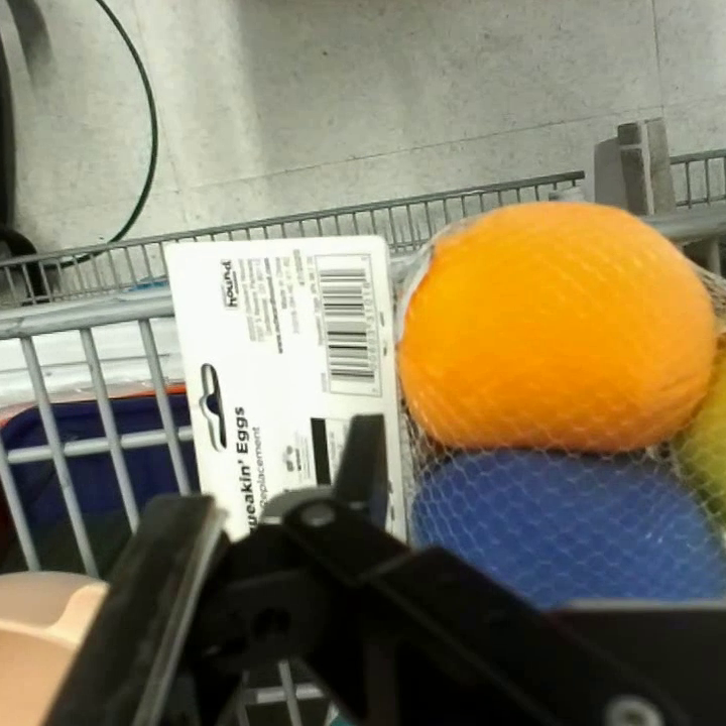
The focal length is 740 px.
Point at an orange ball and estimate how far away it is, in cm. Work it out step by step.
Pixel: (556, 349)
Edges: (404, 321), (715, 331)
Span in pixels = √((715 - 404)² + (331 - 321)²) = 311 px
Real span ≈ 7.4 cm
Depth = focal length × real span / span in pixels = 740 × 7.4 / 311 = 17.6 cm
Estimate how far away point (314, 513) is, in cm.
11.3
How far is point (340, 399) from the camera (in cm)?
21.1
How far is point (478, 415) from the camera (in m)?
0.176
